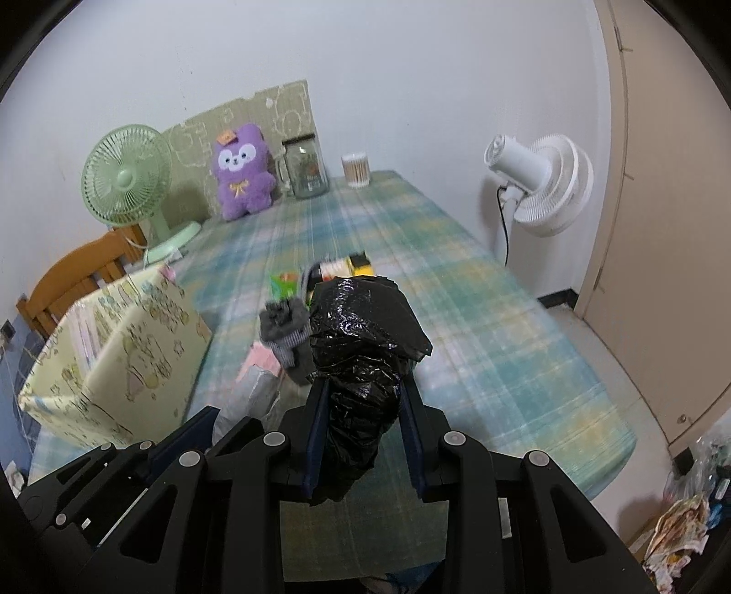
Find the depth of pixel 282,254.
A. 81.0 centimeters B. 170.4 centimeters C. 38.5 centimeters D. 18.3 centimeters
C
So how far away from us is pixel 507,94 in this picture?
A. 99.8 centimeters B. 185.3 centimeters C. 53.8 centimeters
C
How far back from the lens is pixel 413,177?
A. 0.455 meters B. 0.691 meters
B
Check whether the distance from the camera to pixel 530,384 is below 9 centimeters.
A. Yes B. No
B
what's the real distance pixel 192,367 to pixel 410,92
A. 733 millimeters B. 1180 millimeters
A
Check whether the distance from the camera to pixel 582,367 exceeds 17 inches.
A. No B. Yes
A
